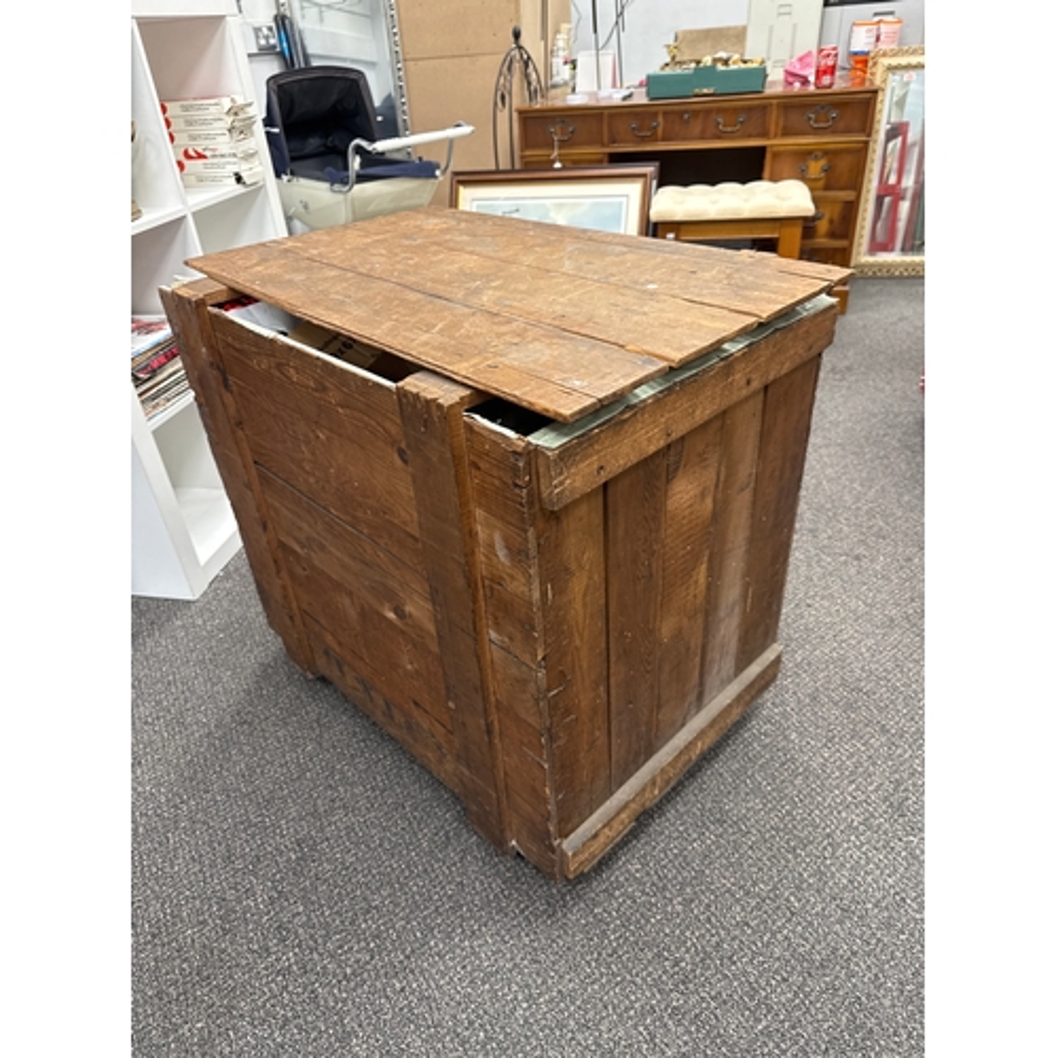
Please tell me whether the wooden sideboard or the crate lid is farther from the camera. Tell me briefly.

The wooden sideboard is deeper.

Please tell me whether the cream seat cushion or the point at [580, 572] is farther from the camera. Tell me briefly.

The cream seat cushion is deeper.

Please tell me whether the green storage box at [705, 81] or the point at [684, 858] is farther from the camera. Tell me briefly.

The green storage box at [705, 81] is deeper.

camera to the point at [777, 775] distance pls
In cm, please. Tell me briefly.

It's about 169 cm away.

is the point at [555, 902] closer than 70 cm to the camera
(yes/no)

No

